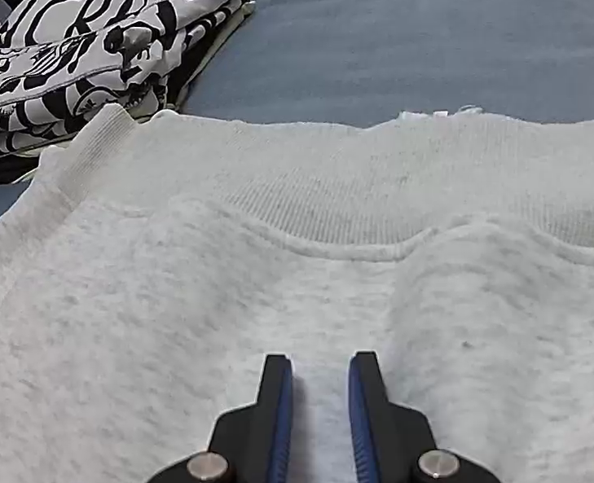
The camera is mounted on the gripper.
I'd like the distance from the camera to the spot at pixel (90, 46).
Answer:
It's about 0.379 m away.
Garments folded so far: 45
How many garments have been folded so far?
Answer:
So far, 45 garments have been folded.
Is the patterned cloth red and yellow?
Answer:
No, it's black and white.
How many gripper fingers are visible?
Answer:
Two gripper fingers are visible.
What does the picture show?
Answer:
A gripper is positioned over a pale grey garment with a ribbed edge, lying on a blue-grey surface near a folded black-and-white patterned cloth.
